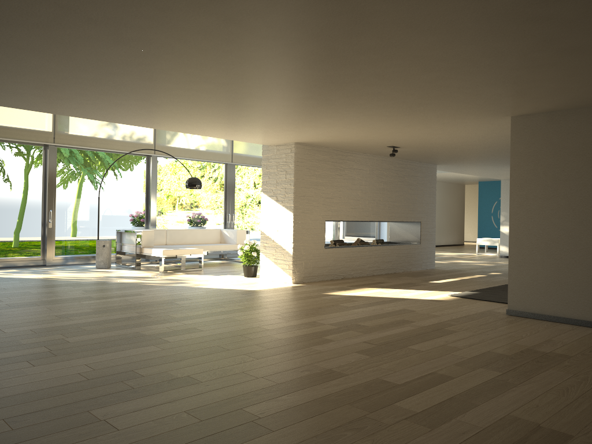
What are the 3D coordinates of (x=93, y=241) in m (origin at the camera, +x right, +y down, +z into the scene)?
(-3.69, 0.48, 9.33)

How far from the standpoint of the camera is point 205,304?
17.4ft

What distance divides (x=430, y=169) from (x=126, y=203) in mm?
5770

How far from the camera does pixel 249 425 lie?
227 centimetres

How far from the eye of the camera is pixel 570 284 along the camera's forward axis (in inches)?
182

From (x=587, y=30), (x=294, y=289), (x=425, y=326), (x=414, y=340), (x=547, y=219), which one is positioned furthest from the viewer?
(x=294, y=289)

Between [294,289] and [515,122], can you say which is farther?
[294,289]

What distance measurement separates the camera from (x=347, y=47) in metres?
3.08

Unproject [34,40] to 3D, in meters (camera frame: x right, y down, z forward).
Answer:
(-1.56, -1.05, 3.06)

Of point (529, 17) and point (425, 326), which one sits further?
point (425, 326)

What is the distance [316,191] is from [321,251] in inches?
34.6

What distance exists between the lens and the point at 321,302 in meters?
5.60

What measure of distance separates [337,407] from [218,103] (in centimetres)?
308

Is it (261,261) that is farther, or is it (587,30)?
(261,261)

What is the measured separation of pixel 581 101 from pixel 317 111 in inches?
90.7

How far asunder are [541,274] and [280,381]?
3.10 meters

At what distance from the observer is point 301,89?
4.12m

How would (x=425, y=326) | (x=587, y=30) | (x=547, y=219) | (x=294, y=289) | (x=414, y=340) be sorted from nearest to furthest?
(x=587, y=30) → (x=414, y=340) → (x=425, y=326) → (x=547, y=219) → (x=294, y=289)

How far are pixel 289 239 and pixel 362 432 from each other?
4.95 m

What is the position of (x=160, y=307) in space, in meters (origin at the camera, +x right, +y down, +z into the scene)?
(-1.34, 0.92, 5.08)

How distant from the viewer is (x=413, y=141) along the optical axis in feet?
22.2

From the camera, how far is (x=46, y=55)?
11.0 ft

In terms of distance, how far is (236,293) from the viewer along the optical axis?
612 centimetres
